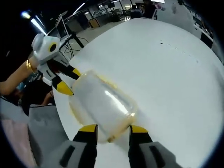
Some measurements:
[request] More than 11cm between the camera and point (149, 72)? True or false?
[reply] True
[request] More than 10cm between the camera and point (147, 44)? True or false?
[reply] True
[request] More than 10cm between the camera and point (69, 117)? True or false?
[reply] True
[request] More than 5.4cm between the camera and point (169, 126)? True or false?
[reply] True
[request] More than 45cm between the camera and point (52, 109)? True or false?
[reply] False
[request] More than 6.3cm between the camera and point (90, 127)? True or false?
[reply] True
